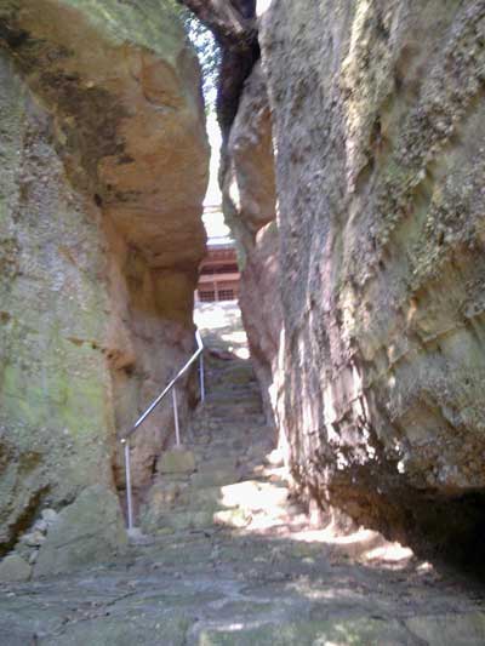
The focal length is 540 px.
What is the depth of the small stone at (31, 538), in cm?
349.4
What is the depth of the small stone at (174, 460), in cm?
569.1
